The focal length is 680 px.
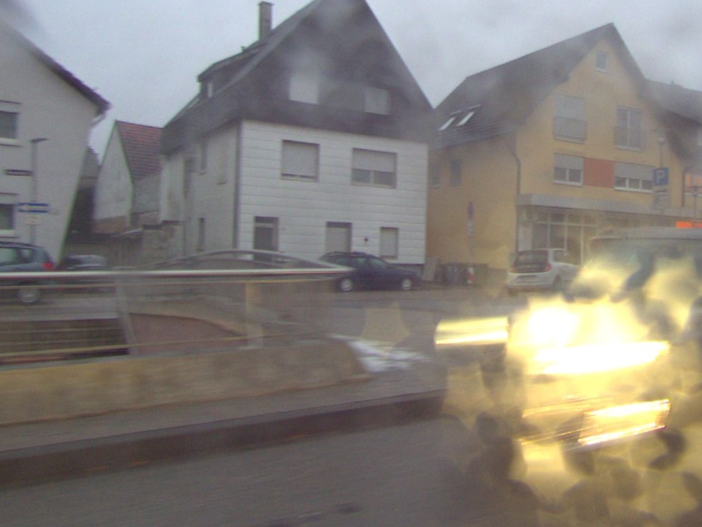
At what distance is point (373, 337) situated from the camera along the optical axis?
8437 millimetres

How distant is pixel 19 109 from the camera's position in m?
23.1

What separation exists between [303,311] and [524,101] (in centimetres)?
2751

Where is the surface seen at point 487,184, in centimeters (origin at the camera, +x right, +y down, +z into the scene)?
(680, -379, 3335)

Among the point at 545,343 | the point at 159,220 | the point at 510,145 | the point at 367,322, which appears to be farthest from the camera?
the point at 159,220

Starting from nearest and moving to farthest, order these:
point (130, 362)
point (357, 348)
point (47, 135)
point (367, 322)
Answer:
point (357, 348) → point (367, 322) → point (130, 362) → point (47, 135)

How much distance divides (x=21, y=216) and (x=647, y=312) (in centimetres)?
2077

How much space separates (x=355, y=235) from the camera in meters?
29.8

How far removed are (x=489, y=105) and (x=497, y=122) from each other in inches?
96.6

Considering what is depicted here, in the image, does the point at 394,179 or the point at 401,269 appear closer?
the point at 401,269

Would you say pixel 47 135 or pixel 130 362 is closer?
pixel 130 362

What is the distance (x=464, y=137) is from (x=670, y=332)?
3188 centimetres

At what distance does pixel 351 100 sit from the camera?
2934 cm

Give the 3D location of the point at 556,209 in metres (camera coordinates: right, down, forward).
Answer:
(10.08, -2.51, 32.61)

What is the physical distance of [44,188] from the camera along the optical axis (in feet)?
77.4

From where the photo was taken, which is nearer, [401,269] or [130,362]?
[130,362]

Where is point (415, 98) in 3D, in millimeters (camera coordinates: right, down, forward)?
(2912, -7156, 30571)

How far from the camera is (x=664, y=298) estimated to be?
4.56 metres

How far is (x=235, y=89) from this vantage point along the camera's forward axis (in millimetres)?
27045

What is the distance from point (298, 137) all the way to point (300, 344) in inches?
911

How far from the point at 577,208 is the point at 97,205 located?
34.7 metres

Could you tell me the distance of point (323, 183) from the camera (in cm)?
2897

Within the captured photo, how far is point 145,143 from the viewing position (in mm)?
48828
